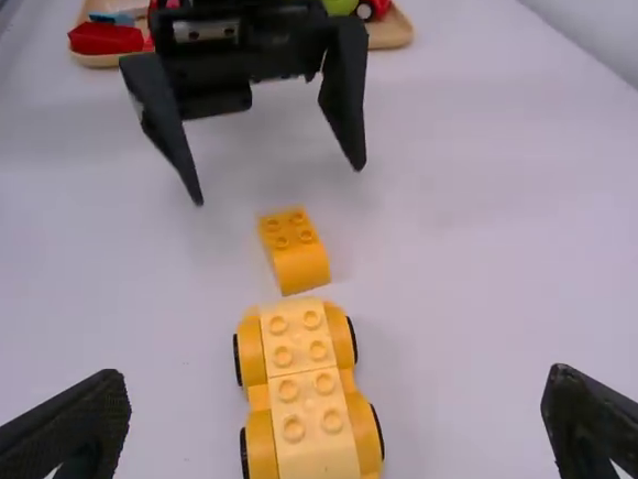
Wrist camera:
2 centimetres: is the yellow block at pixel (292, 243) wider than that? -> Yes.
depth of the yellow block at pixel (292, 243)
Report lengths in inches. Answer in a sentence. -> Seen from the camera, the yellow block at pixel (292, 243) lies at a depth of 10.5 inches.
